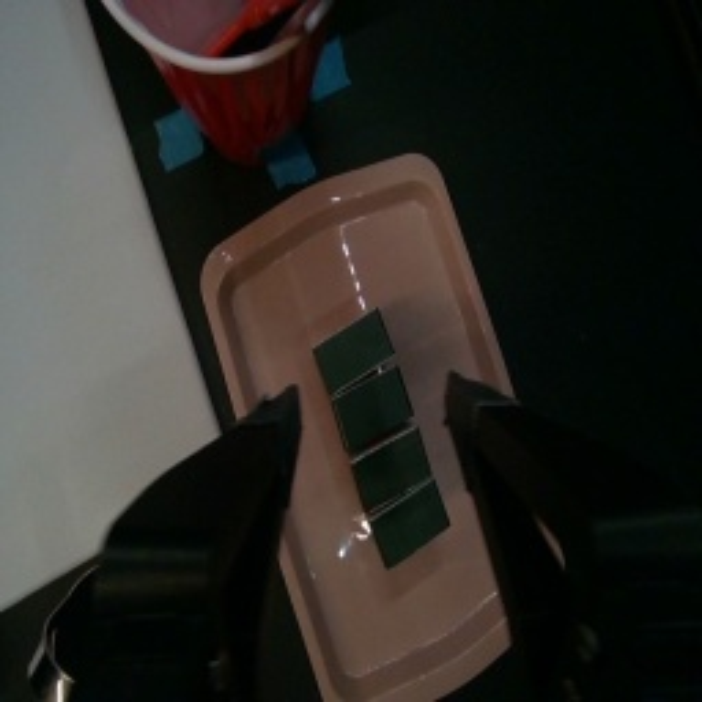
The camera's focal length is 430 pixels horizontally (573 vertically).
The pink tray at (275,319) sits 247 mm from the camera.
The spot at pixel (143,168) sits 245 mm from the camera.
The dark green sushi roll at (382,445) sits 212 mm from the camera.
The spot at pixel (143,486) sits 231 mm from the camera.
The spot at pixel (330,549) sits 240 mm from the camera.
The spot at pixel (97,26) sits 246 mm from the camera.
